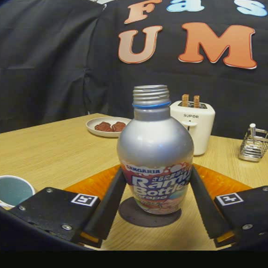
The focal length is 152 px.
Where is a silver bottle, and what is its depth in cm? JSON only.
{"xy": [155, 145], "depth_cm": 10.4}
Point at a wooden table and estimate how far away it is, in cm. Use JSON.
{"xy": [38, 154], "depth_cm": 29.9}
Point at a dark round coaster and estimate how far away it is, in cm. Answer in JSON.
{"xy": [136, 219], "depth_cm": 16.6}
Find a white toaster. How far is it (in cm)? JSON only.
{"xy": [198, 127], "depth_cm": 40.0}
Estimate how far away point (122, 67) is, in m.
0.889
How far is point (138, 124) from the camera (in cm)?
11.5
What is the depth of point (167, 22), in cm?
70.1
